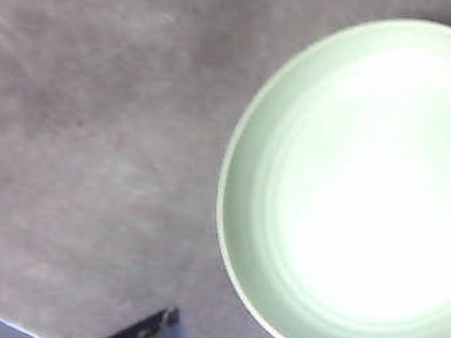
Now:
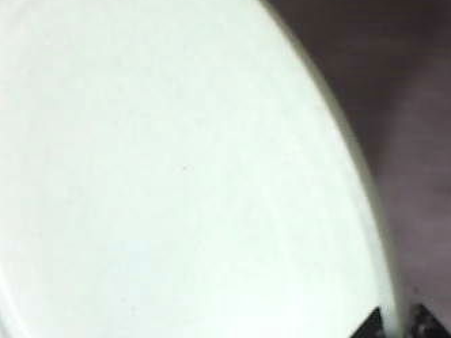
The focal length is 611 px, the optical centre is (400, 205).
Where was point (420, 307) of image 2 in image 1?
on the gripper
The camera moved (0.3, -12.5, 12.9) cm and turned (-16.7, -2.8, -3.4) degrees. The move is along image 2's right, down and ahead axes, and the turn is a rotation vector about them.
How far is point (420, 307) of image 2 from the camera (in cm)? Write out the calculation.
Same point in image 1: it moves with the camera, so can't triangulate
Depth by eye ≈ 13.6 cm
